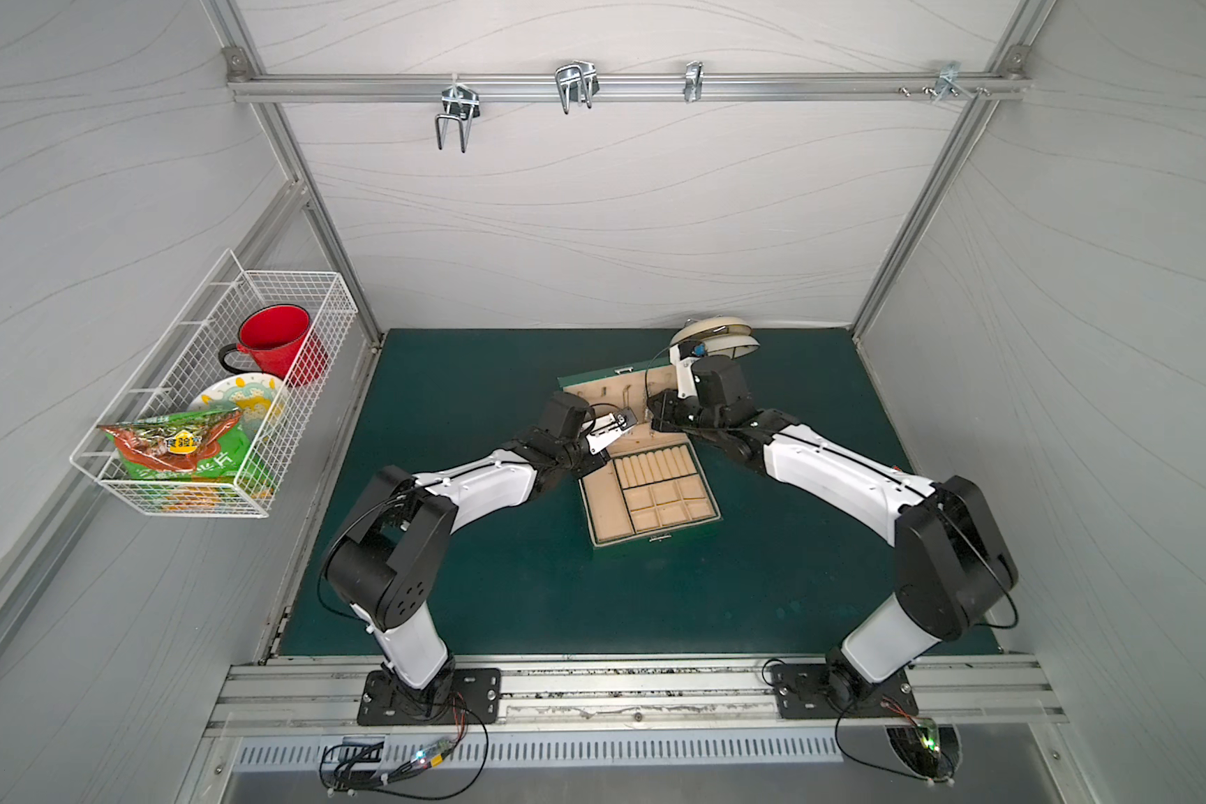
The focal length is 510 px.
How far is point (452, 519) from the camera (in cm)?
49.1
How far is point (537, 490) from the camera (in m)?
0.693
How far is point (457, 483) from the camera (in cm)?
54.8
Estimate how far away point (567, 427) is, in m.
0.738
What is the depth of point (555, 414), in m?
0.720
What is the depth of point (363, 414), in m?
1.090
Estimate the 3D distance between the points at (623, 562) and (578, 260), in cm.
62.6
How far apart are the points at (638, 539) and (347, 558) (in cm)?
48.5
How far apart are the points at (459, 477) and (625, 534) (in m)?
0.396
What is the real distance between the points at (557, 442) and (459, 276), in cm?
58.3
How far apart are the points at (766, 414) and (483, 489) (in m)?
0.376
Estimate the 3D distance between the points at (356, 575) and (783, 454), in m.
0.477
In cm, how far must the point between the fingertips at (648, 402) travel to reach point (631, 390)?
4.4
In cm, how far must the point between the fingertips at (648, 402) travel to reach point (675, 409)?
10.5
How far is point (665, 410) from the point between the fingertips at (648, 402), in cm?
10.9
